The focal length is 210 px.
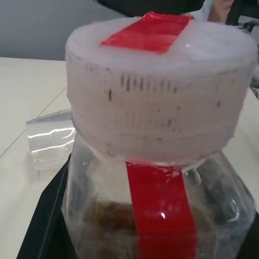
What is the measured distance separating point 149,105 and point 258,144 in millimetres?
300

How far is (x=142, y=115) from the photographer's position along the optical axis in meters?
0.066

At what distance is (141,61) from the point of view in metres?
0.067

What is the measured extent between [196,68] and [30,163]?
241mm

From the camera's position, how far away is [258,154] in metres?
0.290

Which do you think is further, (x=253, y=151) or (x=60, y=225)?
(x=253, y=151)

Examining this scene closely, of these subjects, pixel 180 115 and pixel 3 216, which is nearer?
pixel 180 115

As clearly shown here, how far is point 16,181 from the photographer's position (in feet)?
0.766

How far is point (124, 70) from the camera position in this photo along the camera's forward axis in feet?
0.208

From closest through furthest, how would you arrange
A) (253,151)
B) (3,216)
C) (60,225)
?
(60,225), (3,216), (253,151)

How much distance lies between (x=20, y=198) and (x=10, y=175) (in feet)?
0.133

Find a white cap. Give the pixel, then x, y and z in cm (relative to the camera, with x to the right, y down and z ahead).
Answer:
(158, 86), at (0.9, -1.3, 6.4)

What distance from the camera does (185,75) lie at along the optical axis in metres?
0.070

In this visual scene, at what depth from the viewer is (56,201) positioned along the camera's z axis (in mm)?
62

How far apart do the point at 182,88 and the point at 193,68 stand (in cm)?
1.2

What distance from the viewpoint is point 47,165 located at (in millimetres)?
240

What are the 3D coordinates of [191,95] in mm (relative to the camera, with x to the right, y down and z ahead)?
(20, -11, 72)

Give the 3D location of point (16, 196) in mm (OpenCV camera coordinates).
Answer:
(-121, 71, 218)
